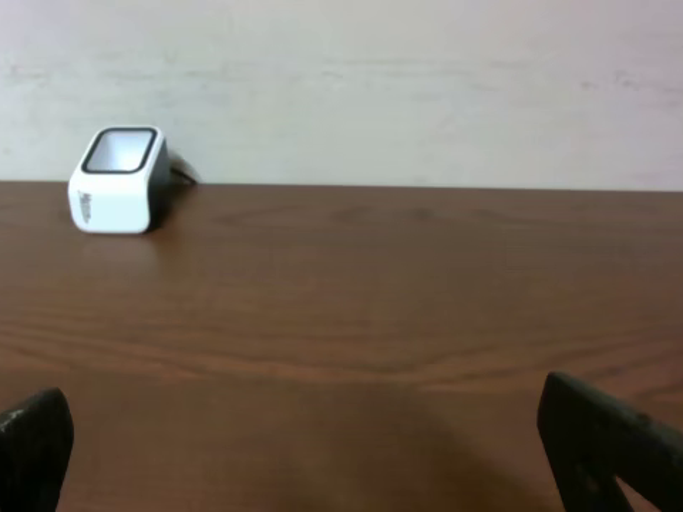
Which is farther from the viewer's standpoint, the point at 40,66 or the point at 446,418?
the point at 40,66

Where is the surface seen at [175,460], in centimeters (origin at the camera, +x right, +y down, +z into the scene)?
(-9.6, 11.9, 25.9)

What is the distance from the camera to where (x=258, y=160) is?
582 millimetres

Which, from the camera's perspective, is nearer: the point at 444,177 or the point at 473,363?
the point at 473,363

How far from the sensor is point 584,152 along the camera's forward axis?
580mm

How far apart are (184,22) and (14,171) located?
0.322 meters

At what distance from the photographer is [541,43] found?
515mm

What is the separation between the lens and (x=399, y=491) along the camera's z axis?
252 millimetres

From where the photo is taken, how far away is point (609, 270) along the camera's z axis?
0.445m

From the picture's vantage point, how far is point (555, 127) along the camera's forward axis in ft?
1.846

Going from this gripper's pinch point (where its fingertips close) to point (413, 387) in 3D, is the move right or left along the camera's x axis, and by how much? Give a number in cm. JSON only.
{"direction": "right", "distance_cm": 5.7}

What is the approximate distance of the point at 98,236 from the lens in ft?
1.550

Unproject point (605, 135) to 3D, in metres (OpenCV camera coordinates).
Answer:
(0.305, -0.140, 0.569)

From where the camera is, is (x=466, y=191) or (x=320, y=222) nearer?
(x=320, y=222)

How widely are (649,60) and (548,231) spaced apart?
0.215 meters

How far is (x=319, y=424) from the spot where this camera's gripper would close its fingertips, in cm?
20.4

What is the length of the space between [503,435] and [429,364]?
0.066m

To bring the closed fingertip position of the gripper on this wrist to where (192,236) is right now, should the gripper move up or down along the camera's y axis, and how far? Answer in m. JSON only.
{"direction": "up", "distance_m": 0.055}

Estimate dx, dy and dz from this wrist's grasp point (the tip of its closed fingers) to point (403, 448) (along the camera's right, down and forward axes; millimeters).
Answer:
(46, 78, 180)

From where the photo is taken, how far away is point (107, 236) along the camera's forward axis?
47.3 centimetres

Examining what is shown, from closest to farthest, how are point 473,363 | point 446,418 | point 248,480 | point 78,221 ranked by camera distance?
point 248,480, point 446,418, point 473,363, point 78,221

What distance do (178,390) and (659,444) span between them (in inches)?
11.29

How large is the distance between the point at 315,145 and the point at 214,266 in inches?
8.72

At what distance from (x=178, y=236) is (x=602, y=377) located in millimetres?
393

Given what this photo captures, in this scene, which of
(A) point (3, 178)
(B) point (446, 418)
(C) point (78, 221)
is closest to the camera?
(B) point (446, 418)

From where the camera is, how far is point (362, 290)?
40.5 cm

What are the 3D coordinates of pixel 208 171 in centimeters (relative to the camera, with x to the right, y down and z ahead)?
(-17.4, -11.1, 58.8)
